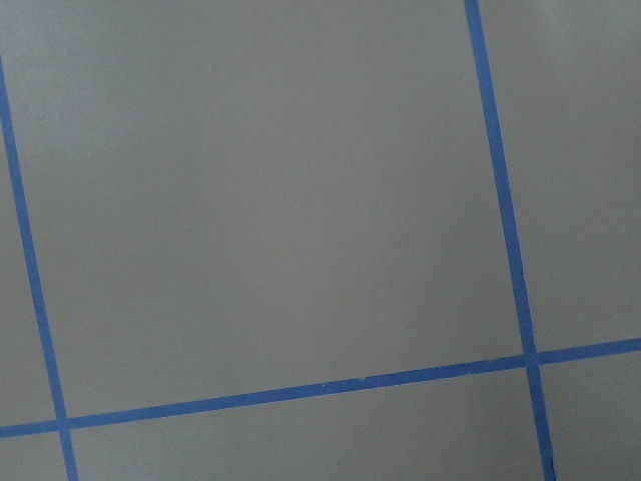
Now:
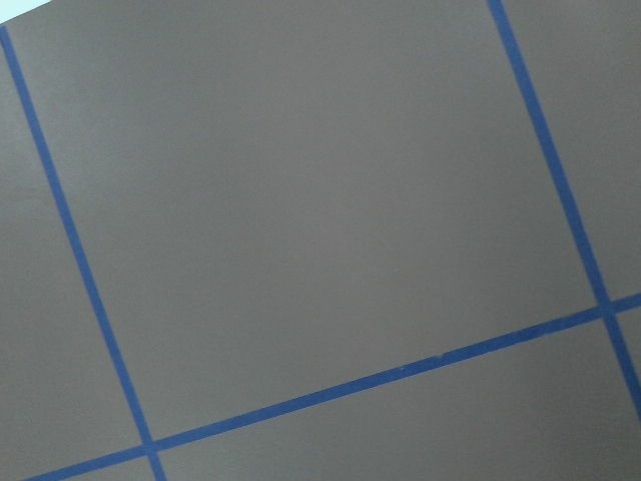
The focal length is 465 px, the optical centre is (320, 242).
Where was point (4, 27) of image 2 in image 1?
out of view
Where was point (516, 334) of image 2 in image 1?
[439, 369]
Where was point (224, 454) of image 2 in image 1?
[136, 442]
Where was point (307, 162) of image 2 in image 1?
[264, 166]
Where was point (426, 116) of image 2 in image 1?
[386, 141]
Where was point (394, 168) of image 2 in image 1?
[347, 187]
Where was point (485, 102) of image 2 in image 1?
[446, 137]
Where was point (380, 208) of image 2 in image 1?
[327, 224]
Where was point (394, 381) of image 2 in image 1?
[313, 396]
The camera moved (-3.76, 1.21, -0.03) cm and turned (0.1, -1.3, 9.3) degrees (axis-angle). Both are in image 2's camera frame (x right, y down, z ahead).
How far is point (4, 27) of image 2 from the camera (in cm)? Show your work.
Match in image 1: out of view, so can't triangulate
Depth by eye: about 41.8 cm
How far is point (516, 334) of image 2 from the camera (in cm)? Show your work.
Match in image 1: (439, 369)
Lens distortion: small
With the camera's turn undone = (439, 369) rotated by (-0.1, 1.3, -9.3) degrees = (470, 349)
Disparity in x = 470 - 516 = -46 px
Pixels from centre = 470 - 320 = 150 px
Depth = (focal length * move right - pixels from centre * move ahead) / disparity = (465 * (-3.76) - 150 * (-0.03)) / (-46) = (-1748.4 - (-4.5)) / (-46) = -1743.9 / (-46) = 37.9 cm
